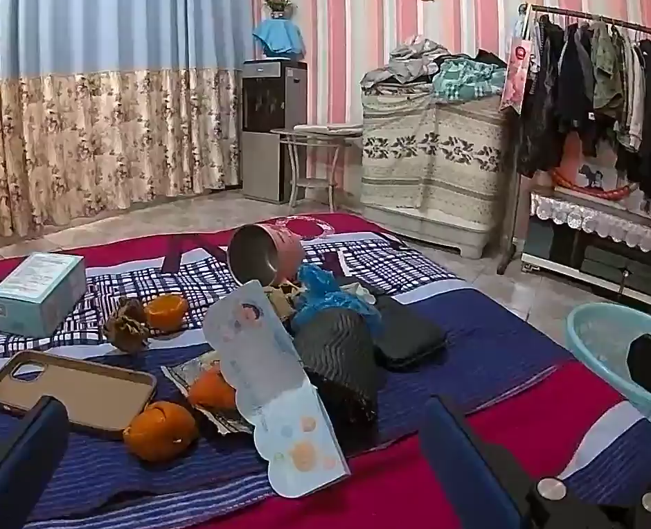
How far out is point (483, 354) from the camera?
0.404 m

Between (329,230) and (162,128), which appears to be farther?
(162,128)

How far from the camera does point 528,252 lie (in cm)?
208.1

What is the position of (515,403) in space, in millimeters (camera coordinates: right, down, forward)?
(171, 116, 334)

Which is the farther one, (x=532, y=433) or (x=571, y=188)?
(x=571, y=188)

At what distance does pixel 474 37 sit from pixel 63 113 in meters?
2.494

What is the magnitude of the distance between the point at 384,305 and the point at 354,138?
2.370 meters

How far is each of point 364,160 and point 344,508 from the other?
2276 mm

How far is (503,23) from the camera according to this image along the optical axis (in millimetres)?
2095

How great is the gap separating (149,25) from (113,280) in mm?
2580

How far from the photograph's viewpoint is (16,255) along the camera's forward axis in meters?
1.842

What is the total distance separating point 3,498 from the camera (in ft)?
0.182

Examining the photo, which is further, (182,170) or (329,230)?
(182,170)

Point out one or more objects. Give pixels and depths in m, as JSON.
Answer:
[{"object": "brown phone case", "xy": [72, 389], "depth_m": 0.300}, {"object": "pink pot", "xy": [264, 255], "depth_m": 0.487}, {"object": "black ribbed bag", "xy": [342, 359], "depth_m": 0.293}, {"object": "pale teal box", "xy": [40, 292], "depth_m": 0.355}, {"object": "brown crumpled scrap", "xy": [127, 324], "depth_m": 0.334}, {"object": "crumpled blue plastic bag", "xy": [328, 292], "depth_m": 0.367}]

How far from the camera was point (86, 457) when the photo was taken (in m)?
0.236

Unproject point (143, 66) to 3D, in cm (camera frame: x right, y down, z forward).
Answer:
(-111.9, -131.2, 238.0)

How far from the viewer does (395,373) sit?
1.223ft

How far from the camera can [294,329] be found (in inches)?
13.86
